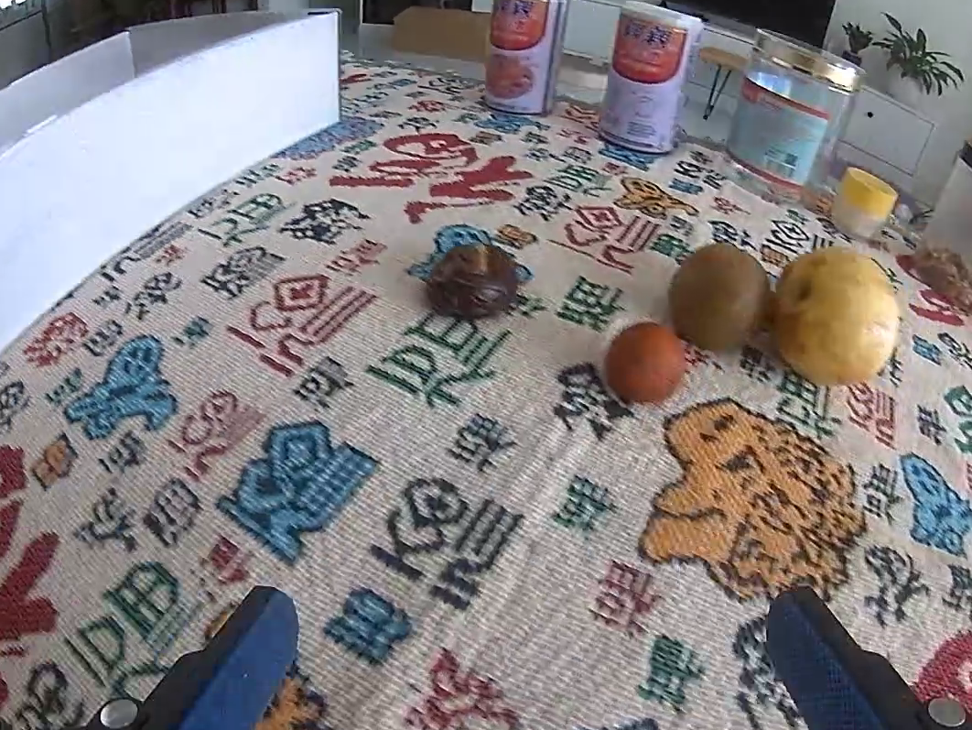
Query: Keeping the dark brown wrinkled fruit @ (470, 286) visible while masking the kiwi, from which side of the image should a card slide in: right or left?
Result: right
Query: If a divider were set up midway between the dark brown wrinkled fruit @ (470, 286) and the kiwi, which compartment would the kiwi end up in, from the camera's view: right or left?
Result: right
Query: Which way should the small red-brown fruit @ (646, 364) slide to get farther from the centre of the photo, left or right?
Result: right
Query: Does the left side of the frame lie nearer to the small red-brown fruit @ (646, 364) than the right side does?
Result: no
